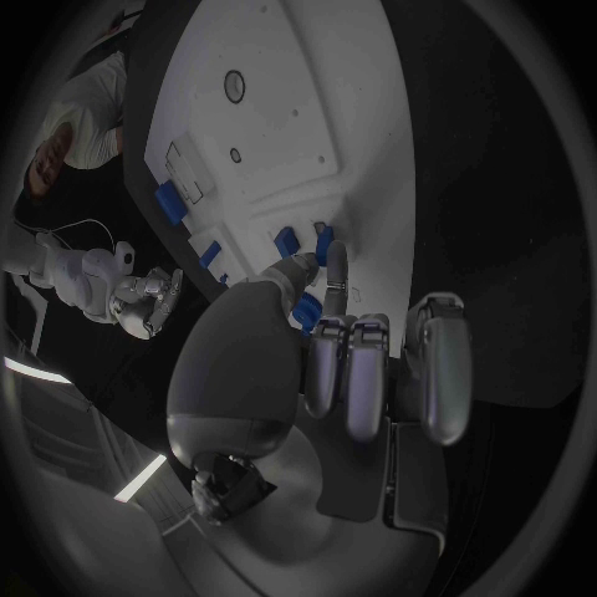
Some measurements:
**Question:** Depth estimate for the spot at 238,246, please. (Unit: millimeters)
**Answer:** 243 millimeters

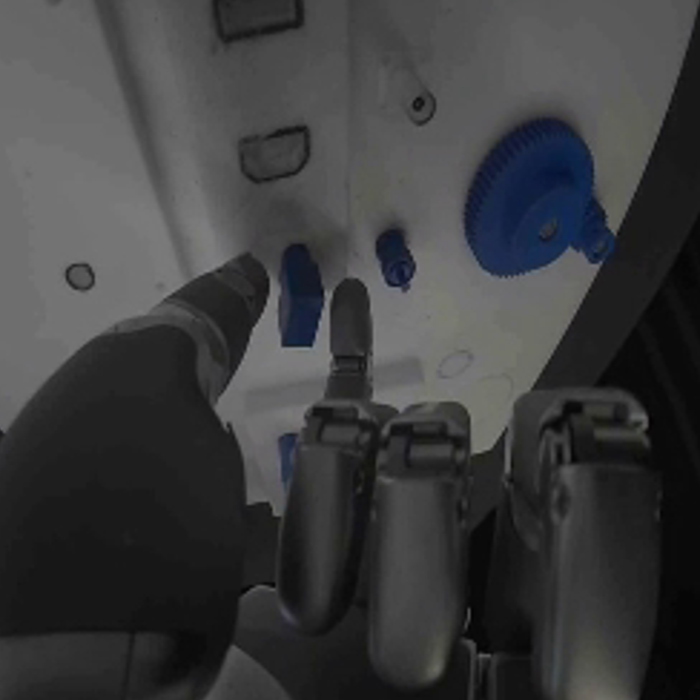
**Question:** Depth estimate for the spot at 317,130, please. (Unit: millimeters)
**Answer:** 116 millimeters

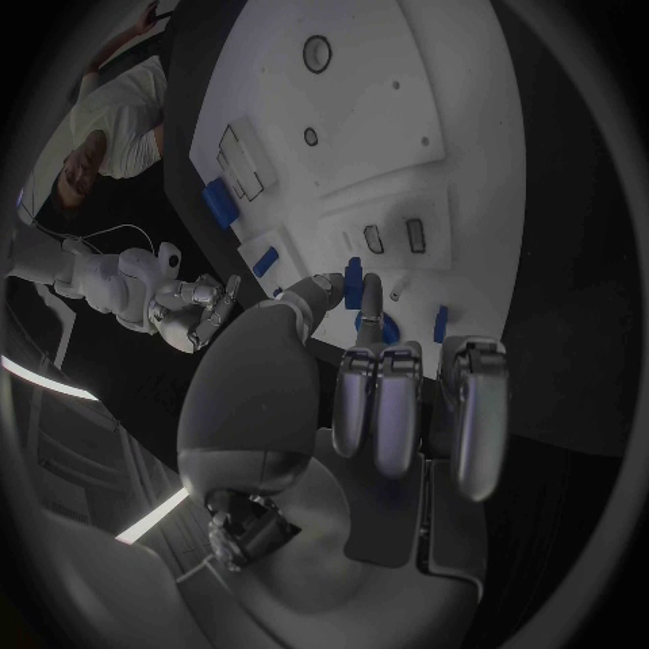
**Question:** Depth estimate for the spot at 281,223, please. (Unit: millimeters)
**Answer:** 209 millimeters

